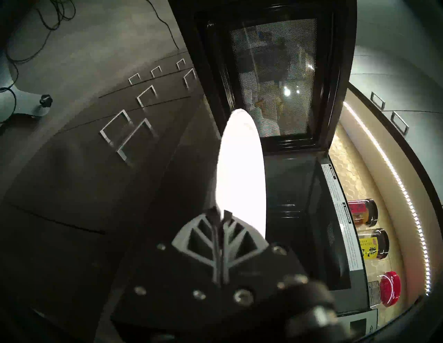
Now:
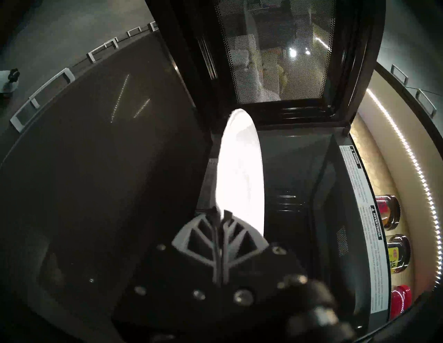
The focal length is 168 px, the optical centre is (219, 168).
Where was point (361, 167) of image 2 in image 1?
[336, 178]
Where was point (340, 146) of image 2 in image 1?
[322, 164]
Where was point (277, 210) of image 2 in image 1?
[280, 217]
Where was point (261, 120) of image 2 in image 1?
[266, 148]
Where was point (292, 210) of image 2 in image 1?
[292, 216]
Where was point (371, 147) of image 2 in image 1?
[358, 162]
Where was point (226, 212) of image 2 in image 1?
on the gripper
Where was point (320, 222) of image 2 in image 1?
[315, 224]
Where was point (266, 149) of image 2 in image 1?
[270, 168]
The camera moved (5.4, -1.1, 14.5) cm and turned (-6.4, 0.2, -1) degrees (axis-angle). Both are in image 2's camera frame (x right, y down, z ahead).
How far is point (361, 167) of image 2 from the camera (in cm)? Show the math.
Same point in image 1: (336, 178)
Lens distortion: too large to triangulate
Estimated depth: about 26.0 cm
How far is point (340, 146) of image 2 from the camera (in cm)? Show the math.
Same point in image 1: (322, 164)
Lens distortion: too large to triangulate
Estimated depth: about 29.8 cm
